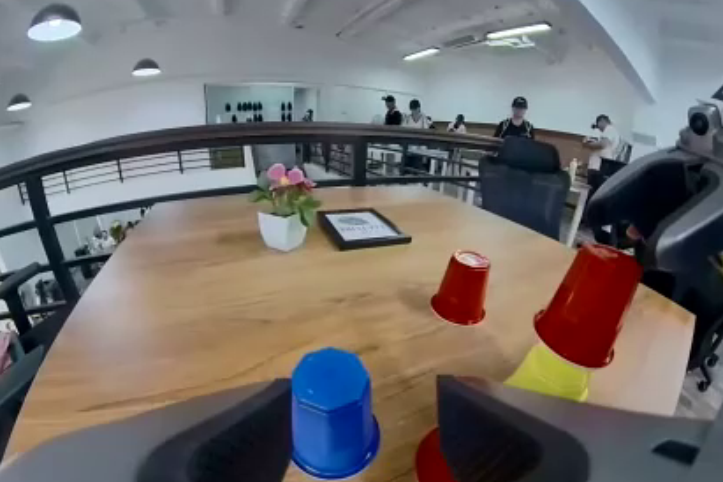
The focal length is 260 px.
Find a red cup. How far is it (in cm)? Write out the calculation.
Location: (461, 294)
Opposite edges: (443, 278), (485, 297)
Size in pixels = √((485 - 443)² + (297 - 278)²) = 46 px
Physical size ≈ 5.7 cm
Depth = focal length × physical size / size in pixels = 260 × 5.7 / 46 = 32.2 cm
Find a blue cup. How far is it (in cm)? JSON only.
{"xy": [333, 419], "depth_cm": 13.4}
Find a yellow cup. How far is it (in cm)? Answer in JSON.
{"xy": [547, 375], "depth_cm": 15.6}
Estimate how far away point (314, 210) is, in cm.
44.3
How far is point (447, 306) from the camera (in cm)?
32.2
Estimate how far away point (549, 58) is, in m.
3.40
